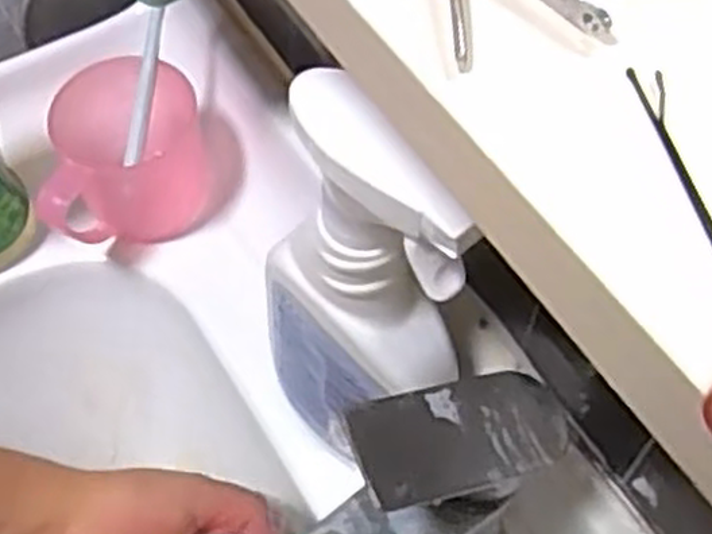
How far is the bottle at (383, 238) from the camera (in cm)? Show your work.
Edge pixels: (373, 106), (332, 450)
Real size ≈ 15.4 cm
Apparent size = √((373 - 332)² + (450 - 106)²) = 346 px
Focal length ≈ 960 px
Depth = focal length × real size / apparent size = 960 × 15.4 / 346 = 42.7 cm
